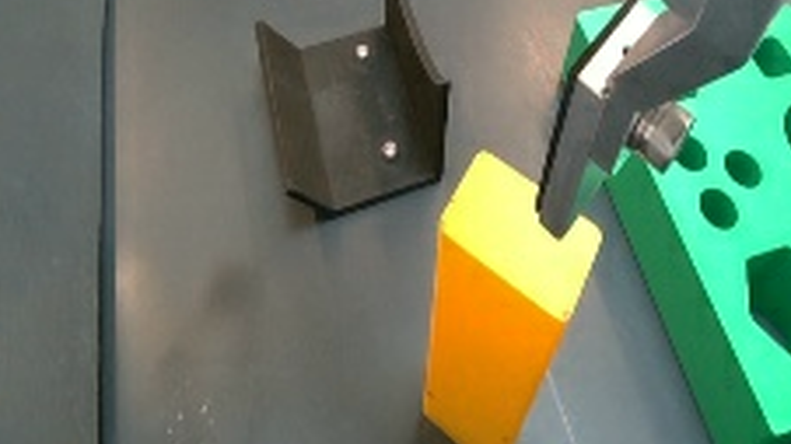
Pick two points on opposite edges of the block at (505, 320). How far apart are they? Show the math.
True size ≈ 5.0 cm
Opposite edges: (436, 289), (557, 344)
Apparent size = √((557 - 436)² + (344 - 289)²) = 133 px
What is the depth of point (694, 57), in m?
0.096
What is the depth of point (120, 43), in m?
0.441
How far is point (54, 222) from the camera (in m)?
0.330
